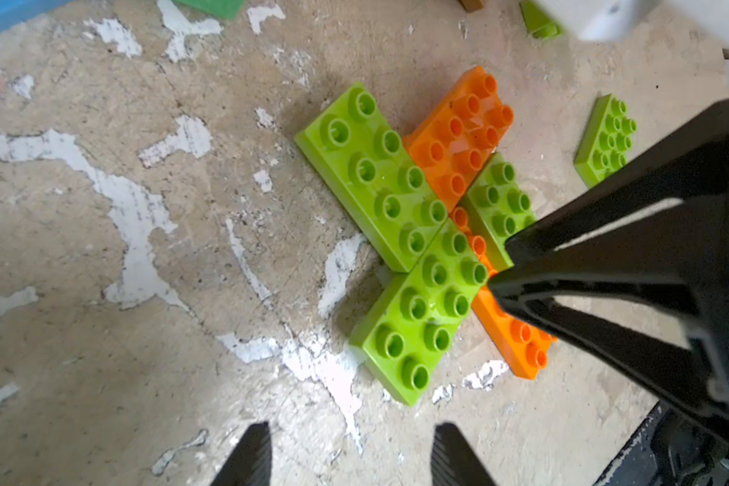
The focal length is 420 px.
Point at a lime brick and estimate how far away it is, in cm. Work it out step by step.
Pixel: (350, 143)
Edge pixels: (326, 109), (427, 245)
Apparent size = sqrt((427 - 326)**2 + (245 - 109)**2) = 169 px
Actual size ~ 6.1 cm
Distance = focal length * actual size / apparent size = 420 * 6.1 / 169 = 15.2 cm
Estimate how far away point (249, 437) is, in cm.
8.7
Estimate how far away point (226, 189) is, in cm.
14.4
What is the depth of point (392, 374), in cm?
15.0
